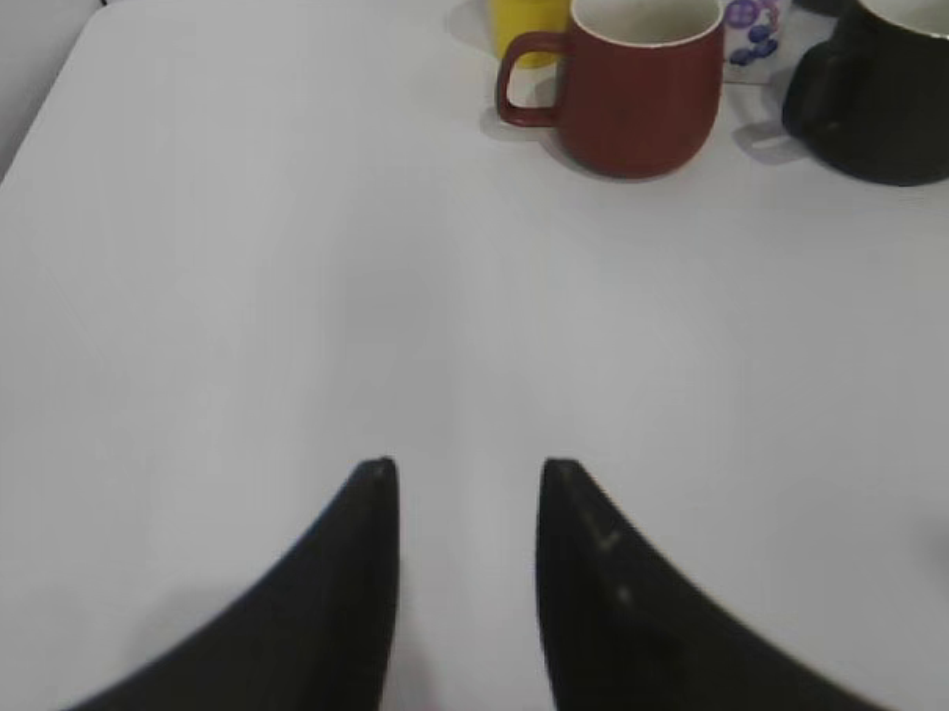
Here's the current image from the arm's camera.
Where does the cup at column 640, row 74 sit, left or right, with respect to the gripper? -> For the cup at column 640, row 74, it's right.
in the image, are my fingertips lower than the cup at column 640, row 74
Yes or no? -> Yes.
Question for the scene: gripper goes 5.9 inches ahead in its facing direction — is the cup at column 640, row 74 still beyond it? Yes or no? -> yes
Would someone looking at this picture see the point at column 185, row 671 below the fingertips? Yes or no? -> Yes.
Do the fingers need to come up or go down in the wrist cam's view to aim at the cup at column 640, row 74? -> In the picture, up.
